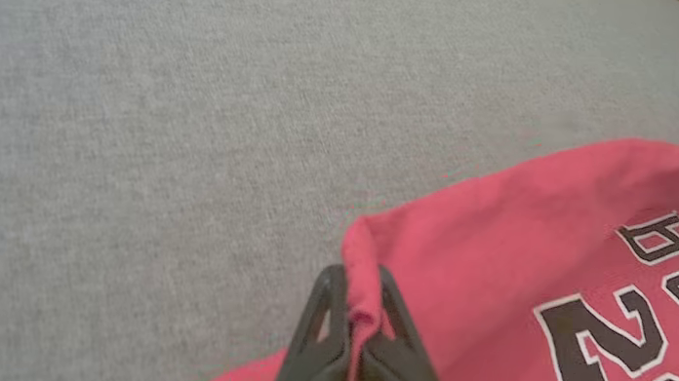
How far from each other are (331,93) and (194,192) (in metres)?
0.084

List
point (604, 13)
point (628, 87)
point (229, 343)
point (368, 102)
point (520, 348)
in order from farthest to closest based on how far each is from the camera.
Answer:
1. point (604, 13)
2. point (628, 87)
3. point (368, 102)
4. point (520, 348)
5. point (229, 343)

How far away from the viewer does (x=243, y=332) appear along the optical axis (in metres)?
0.158

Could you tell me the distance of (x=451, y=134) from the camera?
0.241 metres

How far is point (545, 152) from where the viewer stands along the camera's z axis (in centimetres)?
26.0

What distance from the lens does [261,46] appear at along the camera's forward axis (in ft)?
0.752

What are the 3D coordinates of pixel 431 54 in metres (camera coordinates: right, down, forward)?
(0.051, -0.075, 0.272)

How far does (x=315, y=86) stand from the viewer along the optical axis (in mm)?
227

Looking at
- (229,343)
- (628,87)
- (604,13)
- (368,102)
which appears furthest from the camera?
(604,13)

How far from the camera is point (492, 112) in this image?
0.262m

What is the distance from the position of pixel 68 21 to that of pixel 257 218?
0.113m

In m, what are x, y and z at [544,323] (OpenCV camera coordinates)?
(0.090, 0.058, 0.202)

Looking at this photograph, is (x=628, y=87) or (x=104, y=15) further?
(x=628, y=87)

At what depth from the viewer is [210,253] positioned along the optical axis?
168 millimetres

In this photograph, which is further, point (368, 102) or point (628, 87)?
point (628, 87)

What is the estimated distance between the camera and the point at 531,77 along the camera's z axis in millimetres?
296

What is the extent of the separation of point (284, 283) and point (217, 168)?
0.052 m

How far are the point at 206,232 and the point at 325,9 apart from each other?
14.9cm

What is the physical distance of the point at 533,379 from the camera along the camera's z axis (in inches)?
7.36

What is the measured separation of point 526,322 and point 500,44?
184 mm

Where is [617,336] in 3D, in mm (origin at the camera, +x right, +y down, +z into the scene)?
(130, 68, 212)

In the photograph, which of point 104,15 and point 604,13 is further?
point 604,13

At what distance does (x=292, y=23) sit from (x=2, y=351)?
0.186m
